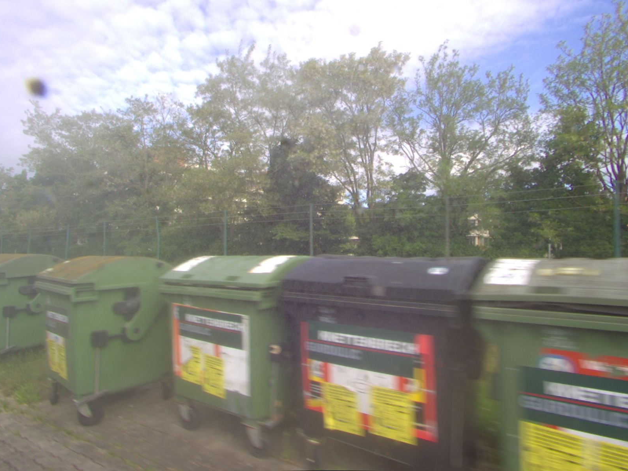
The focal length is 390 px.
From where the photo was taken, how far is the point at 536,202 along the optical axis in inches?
746

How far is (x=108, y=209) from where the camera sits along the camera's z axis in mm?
31829

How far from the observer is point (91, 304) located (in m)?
3.40

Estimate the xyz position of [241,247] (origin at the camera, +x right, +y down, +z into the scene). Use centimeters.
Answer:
(-498, 76, 2688)

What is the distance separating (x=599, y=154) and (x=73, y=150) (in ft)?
151

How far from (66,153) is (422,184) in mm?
35263

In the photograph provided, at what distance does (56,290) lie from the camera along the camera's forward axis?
343 cm

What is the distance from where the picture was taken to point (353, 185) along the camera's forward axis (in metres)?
20.6

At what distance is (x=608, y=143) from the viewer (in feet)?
45.9

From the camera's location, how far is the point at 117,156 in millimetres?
30562

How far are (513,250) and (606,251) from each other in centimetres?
456

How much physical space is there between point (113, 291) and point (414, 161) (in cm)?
2124

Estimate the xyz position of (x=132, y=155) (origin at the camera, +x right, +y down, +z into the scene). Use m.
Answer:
(-14.39, -6.12, 31.32)

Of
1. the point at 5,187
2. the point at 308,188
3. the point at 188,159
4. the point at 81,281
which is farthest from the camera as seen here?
the point at 5,187

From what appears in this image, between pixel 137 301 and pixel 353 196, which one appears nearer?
pixel 137 301

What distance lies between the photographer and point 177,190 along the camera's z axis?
91.6ft

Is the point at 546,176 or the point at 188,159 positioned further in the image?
the point at 188,159

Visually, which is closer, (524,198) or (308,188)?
(524,198)

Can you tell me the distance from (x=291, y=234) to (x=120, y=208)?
17515 millimetres

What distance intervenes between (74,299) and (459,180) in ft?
57.6

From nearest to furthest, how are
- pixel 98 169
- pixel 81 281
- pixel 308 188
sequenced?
pixel 81 281
pixel 308 188
pixel 98 169

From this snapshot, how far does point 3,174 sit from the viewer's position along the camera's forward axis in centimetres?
5404

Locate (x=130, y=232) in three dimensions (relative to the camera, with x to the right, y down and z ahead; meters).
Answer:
(-19.69, -0.30, 42.24)
